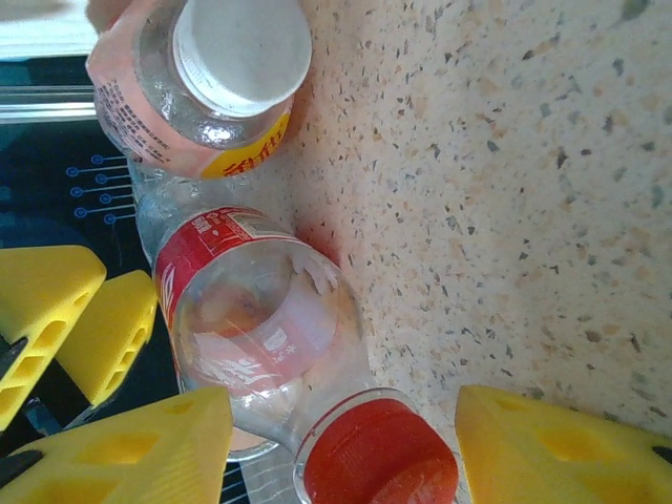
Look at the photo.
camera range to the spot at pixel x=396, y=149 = 11.1 cm
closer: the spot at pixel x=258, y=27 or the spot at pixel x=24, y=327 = the spot at pixel x=258, y=27
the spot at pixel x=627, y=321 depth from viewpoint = 6.6 cm
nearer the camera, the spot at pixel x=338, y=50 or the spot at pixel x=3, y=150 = the spot at pixel x=338, y=50
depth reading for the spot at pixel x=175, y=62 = 10.2 cm
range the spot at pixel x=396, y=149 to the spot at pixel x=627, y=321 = 6.7 cm
